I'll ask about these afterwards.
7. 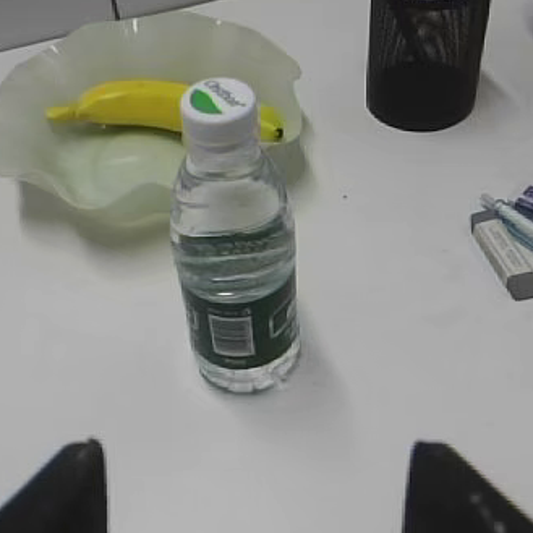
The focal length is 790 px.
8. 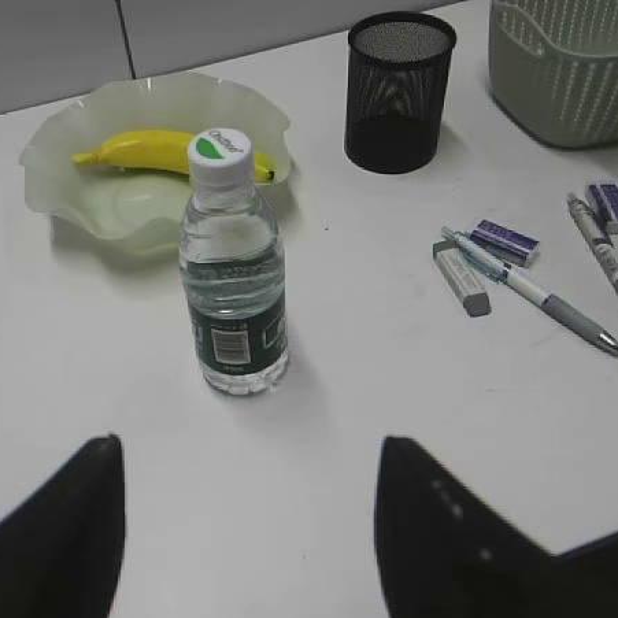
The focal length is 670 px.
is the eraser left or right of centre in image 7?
Right.
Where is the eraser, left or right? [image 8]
Right.
